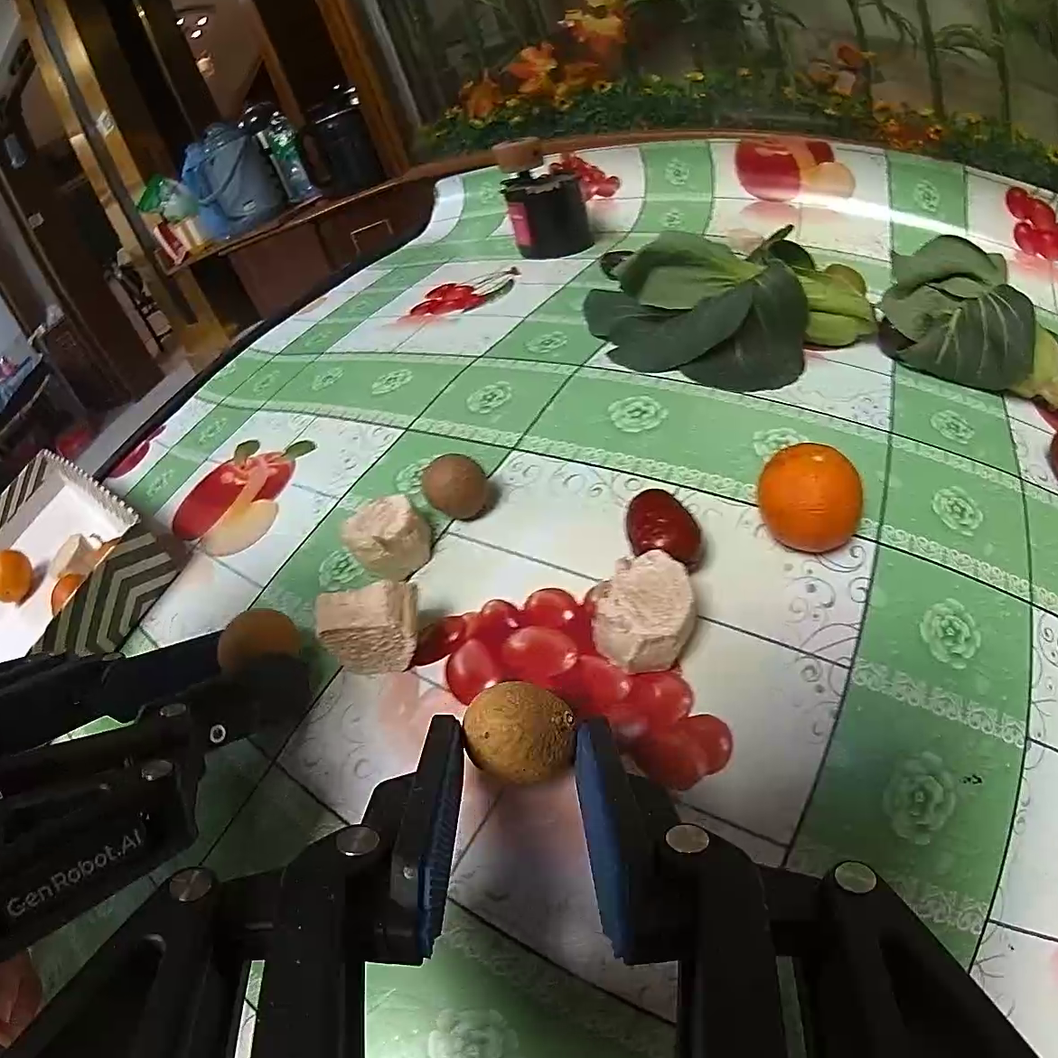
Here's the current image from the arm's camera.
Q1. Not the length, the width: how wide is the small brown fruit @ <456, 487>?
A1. That'd be about 2.3 centimetres.

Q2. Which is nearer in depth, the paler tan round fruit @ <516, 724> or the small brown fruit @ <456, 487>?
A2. The paler tan round fruit is closer.

